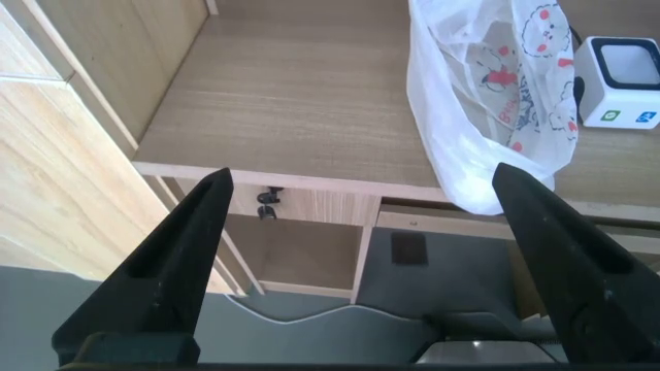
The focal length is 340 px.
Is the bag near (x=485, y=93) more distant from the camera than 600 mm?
no
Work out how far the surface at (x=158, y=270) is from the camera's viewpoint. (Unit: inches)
3.4 in
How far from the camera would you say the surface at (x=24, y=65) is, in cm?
32.2 cm
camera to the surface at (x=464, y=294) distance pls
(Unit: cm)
103.7 cm
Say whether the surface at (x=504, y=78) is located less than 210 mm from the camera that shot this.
no
